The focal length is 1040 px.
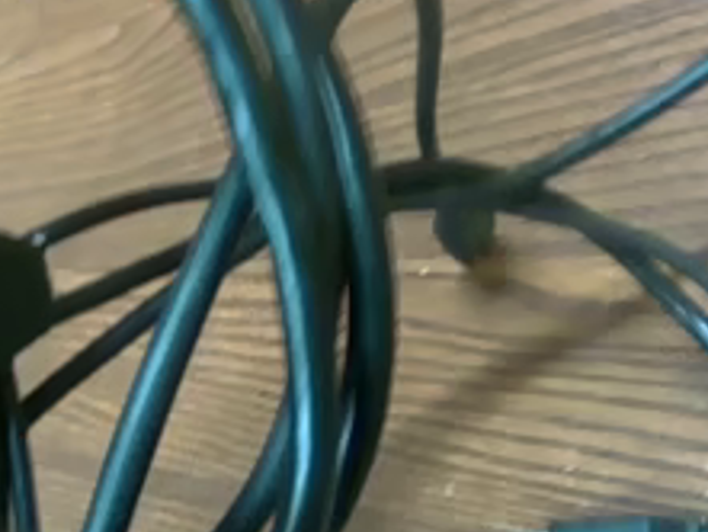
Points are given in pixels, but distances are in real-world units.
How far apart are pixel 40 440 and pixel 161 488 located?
2.86 inches

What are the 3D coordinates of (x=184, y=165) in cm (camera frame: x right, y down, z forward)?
(-6.4, -3.7, 38.6)

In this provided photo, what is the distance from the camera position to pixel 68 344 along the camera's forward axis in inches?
14.84

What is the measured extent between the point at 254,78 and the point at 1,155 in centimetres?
41.4

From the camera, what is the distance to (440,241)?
295mm

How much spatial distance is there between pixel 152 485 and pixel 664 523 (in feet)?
0.520

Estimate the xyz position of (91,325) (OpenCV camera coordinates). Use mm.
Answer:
(-97, 22, 375)

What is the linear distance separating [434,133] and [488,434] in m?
0.099

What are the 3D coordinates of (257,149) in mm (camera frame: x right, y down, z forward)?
(-9, -11, 96)

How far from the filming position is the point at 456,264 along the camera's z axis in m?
0.291

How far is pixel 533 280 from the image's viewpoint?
0.274m

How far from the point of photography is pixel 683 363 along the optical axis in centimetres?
24.1

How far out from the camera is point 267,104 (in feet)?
0.319

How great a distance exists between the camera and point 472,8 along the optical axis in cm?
33.3

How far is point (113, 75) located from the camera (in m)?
0.448

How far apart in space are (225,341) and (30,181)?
0.170 metres

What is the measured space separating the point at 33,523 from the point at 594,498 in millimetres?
131

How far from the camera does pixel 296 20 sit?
0.101m
